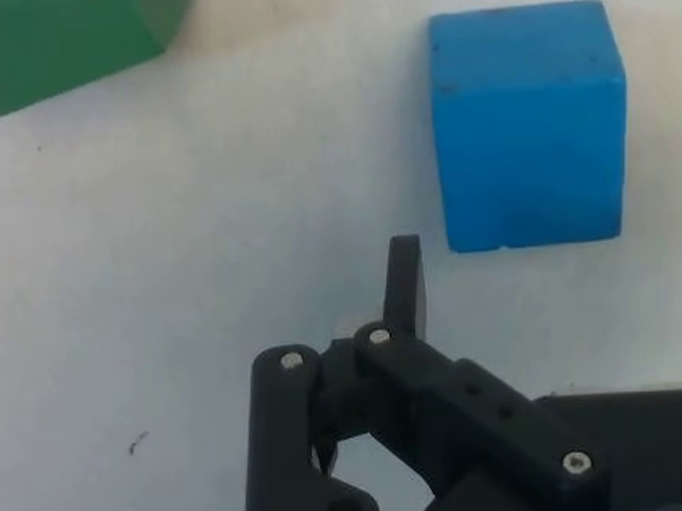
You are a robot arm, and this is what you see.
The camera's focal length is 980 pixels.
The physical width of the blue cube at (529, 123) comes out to 5.0 cm.
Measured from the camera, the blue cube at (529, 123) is 25.2 cm away.
